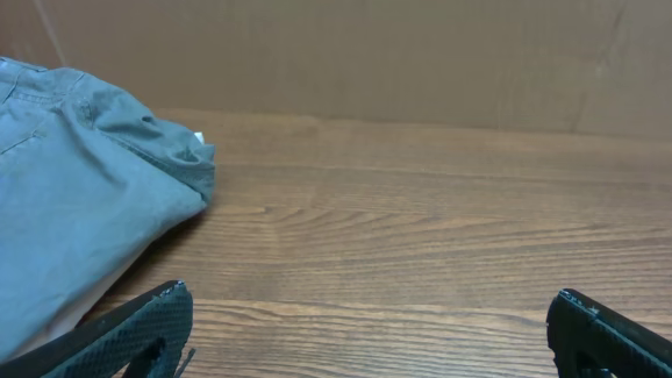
[request] Tell me the along-axis distance from the gripper's tips to the grey garment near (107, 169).
[reply] That'd be 0.191 m.
[request] What's the horizontal offset of the grey garment from the tool tip in this view?
[reply] Should be 0.207 m to the left.
